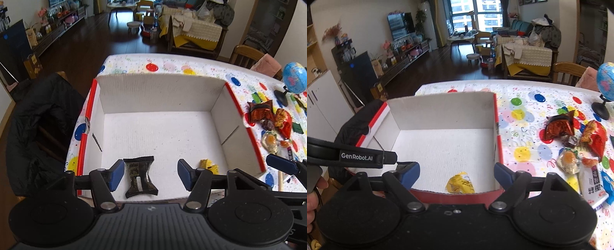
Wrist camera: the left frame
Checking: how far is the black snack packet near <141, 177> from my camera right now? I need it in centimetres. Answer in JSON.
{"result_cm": 23.0}
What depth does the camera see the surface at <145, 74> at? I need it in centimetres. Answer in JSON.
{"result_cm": 26.0}
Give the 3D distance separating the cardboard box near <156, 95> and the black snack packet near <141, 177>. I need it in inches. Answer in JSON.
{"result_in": 6.6}
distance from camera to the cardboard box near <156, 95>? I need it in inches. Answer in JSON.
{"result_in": 11.9}
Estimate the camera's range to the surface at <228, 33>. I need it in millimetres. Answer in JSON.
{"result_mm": 1609}
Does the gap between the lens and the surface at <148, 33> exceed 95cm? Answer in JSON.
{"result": true}
